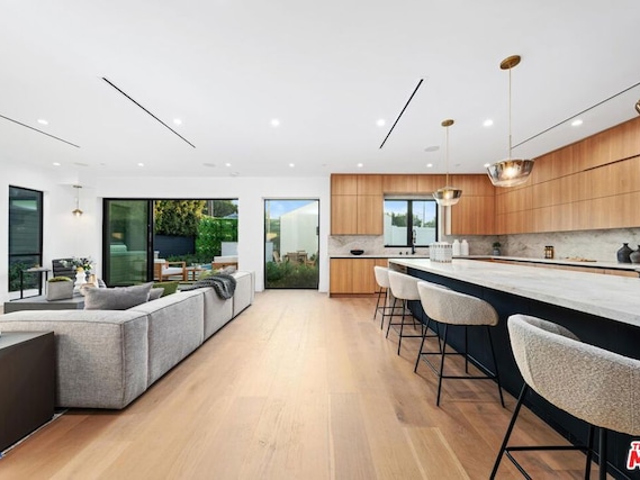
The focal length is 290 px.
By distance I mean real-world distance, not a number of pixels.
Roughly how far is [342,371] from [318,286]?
433 centimetres

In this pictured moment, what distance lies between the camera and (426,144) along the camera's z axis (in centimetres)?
457

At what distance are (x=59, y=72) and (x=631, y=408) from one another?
14.0 ft

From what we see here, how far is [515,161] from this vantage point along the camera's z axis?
2.57 m

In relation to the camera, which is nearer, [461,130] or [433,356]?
[433,356]

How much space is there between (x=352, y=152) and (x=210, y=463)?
4.54 metres

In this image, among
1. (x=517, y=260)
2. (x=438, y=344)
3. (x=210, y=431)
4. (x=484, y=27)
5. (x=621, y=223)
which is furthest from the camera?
(x=517, y=260)

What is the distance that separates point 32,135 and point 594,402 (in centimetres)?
642

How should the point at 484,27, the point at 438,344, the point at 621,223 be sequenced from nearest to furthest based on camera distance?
1. the point at 484,27
2. the point at 438,344
3. the point at 621,223

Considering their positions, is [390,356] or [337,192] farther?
[337,192]

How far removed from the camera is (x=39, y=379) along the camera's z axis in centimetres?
174

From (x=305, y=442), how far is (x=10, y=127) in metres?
5.48

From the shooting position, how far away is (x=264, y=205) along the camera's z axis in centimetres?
703

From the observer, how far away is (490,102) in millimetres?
3224

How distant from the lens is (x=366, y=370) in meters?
2.52

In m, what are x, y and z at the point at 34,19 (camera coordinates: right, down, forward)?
(-2.01, -1.55, 2.06)

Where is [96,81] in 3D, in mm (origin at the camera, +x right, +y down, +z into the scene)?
(-2172, -1540, 2844)

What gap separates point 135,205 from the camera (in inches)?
281

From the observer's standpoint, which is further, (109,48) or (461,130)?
(461,130)

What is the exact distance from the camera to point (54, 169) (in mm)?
6275

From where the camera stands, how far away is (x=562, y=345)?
0.85m

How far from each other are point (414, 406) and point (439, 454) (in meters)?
0.45

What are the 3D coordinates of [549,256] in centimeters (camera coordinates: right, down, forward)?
(416, 30, 525)
